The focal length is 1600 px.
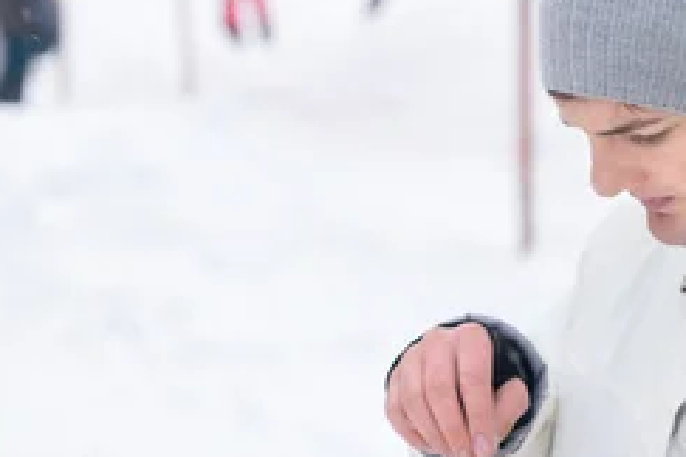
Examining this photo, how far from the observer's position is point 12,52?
1275 cm

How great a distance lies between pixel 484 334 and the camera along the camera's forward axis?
1.71 meters

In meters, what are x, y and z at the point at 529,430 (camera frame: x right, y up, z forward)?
(0.20, -0.22, 1.72)

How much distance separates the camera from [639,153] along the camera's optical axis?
157 cm

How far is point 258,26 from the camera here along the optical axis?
650 inches

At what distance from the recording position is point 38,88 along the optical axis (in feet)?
46.7

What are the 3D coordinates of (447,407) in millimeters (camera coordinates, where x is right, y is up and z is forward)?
(110, -188, 1681)

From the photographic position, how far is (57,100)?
13.6 metres

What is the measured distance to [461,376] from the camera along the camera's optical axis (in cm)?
168

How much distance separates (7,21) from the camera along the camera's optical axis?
40.9 ft

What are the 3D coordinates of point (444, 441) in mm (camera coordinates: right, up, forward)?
(108, -226, 1702)

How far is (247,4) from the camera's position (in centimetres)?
1687
